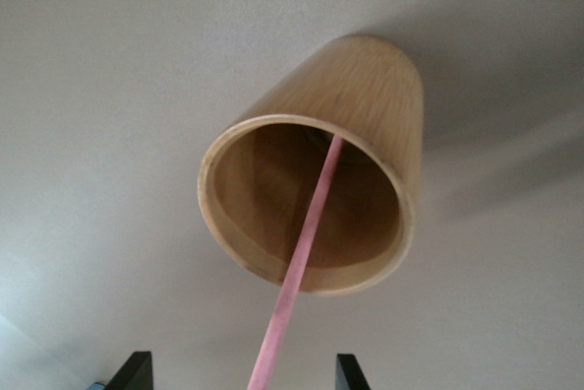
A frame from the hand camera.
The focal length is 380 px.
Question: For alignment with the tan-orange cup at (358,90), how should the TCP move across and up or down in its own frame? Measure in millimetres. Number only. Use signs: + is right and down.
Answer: (+43, -114)

